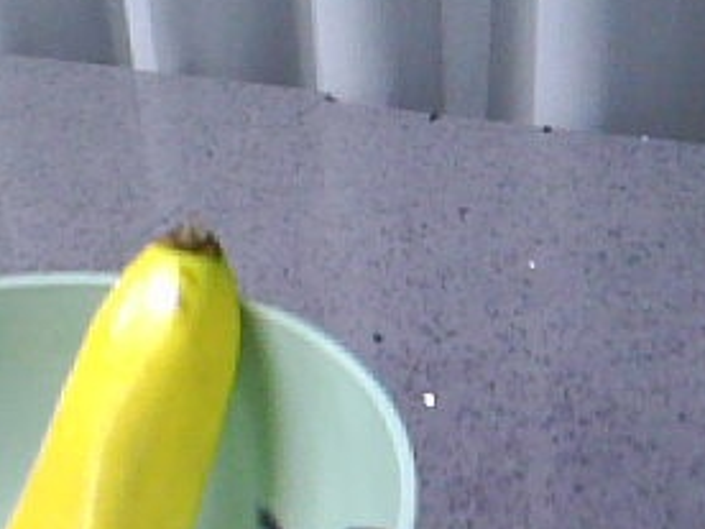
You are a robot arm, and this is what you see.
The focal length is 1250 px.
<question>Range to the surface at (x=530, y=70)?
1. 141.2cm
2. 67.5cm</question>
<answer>2.</answer>
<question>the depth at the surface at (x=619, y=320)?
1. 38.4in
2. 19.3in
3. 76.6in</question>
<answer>2.</answer>
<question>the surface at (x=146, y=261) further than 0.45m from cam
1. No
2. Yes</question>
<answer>1.</answer>
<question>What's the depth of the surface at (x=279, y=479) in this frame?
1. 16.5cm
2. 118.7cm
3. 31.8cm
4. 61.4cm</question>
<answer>3.</answer>
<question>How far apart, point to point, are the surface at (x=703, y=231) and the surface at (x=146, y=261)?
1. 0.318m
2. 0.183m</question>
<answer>1.</answer>
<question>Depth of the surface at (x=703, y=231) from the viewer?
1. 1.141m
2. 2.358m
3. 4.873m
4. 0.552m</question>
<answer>4.</answer>
